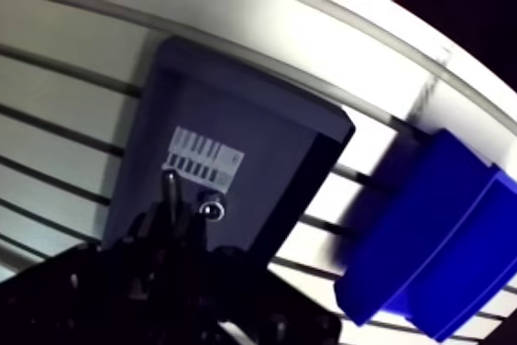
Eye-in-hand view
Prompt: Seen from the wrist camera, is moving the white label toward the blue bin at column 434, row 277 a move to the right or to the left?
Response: right

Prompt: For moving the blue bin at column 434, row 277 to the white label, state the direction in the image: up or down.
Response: up

